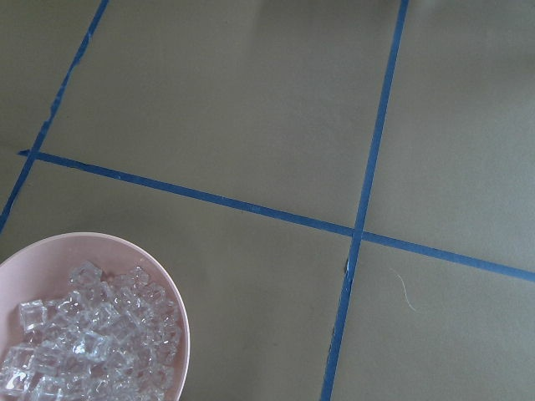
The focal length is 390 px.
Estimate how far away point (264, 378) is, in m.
0.401
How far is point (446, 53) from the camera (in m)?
0.510
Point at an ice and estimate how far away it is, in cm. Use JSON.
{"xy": [32, 311], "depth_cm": 37.7}
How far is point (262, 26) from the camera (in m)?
0.523
